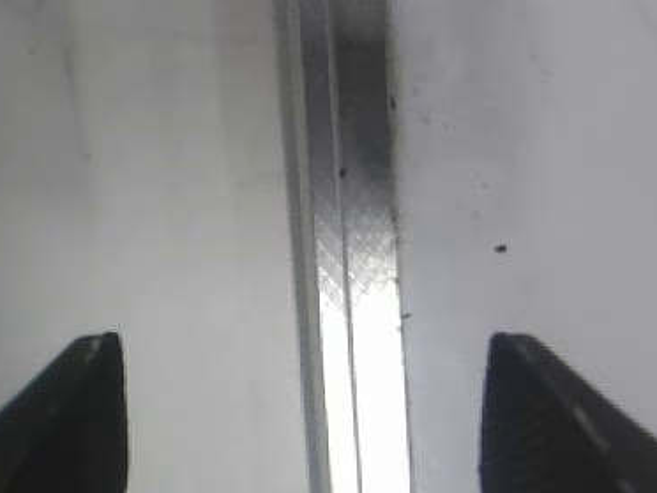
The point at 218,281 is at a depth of seventeen centimetres.
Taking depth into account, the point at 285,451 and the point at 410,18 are nine centimetres apart.
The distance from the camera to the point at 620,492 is eight centimetres.
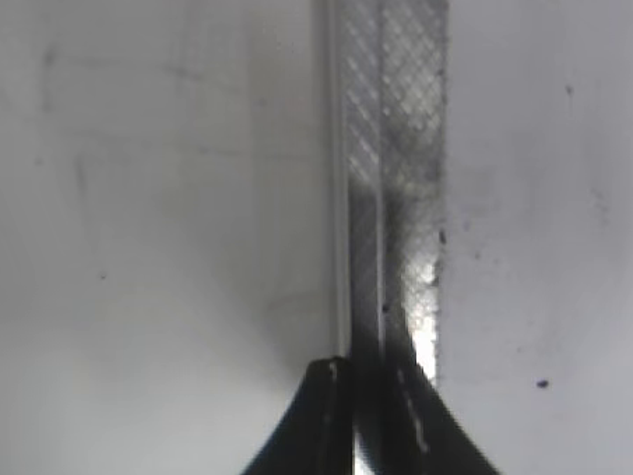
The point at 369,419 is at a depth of eleven centimetres.
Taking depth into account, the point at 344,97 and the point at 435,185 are two centimetres apart.
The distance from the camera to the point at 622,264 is twelve centimetres.
